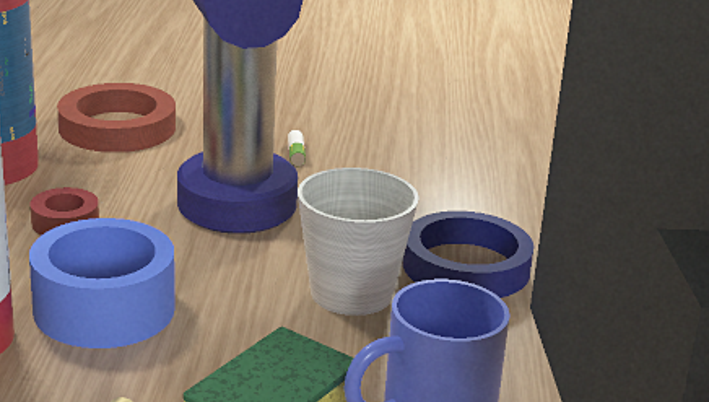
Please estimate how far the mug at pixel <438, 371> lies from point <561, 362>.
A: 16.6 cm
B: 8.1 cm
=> B: 8.1 cm
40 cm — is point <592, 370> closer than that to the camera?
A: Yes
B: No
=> B: No
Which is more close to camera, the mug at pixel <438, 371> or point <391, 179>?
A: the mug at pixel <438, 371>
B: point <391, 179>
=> A: the mug at pixel <438, 371>
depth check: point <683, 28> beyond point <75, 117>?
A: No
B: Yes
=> A: No
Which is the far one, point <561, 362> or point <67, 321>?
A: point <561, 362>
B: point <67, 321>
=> B: point <67, 321>
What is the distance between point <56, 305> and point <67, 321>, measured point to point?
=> 1.4 cm
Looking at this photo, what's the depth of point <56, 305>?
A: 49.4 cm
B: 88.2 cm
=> B: 88.2 cm
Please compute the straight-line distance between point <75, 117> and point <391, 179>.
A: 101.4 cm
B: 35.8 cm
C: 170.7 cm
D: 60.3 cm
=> B: 35.8 cm
